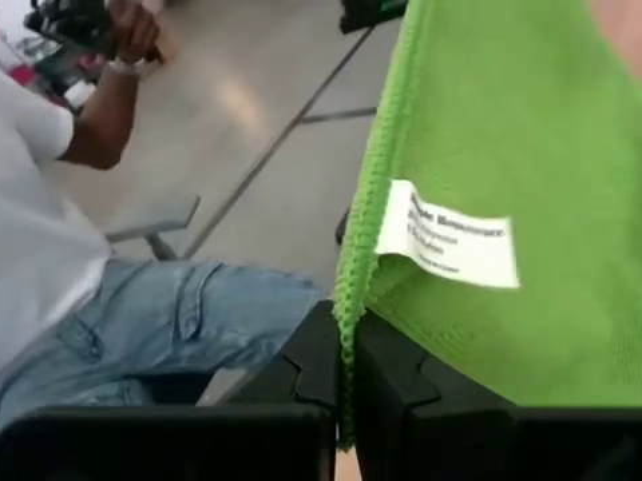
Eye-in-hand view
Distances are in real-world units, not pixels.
Q1. What's the spatial distance between the spot at pixel (365, 108) and the spot at pixel (257, 173)? Use a full sentence.
A1. The spot at pixel (365, 108) and the spot at pixel (257, 173) sit about 0.65 metres from each other.

Q2. What's the spatial distance between the spot at pixel (302, 143) and the spot at pixel (16, 291)? Use a full sentence.
A2. The spot at pixel (302, 143) and the spot at pixel (16, 291) sit about 1.87 metres from each other.

Q3. What's the spatial distance between the spot at pixel (217, 23) and the spot at pixel (232, 106)? Use a full sentence.
A3. The spot at pixel (217, 23) and the spot at pixel (232, 106) sit about 2.62 metres from each other.

Q4. From this vantage point, how far off is the spot at pixel (16, 291)? Use a full sentence.
A4. The spot at pixel (16, 291) lies at roughly 0.55 metres from the camera.

Q5. So how far away from us is the spot at pixel (302, 143) in this picture? Use a full sentence.
A5. From the look of it, the spot at pixel (302, 143) is 2.30 metres from the camera.

